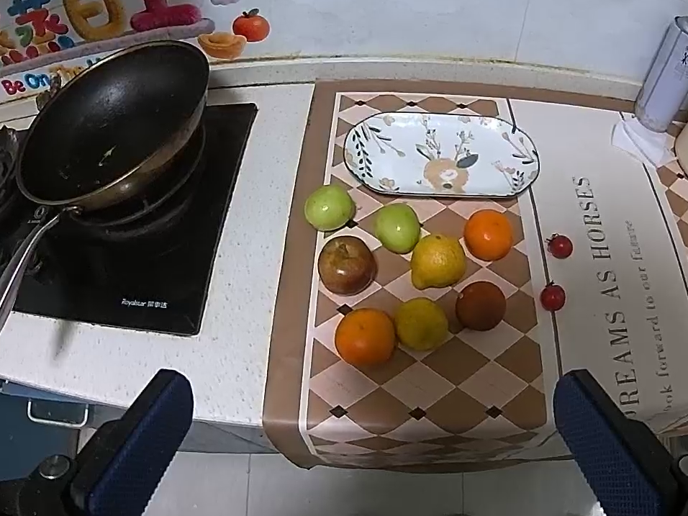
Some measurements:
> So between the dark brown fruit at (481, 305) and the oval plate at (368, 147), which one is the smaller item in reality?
The dark brown fruit.
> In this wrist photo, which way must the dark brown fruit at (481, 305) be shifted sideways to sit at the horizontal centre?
Left.
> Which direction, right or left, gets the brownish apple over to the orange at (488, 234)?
Right.
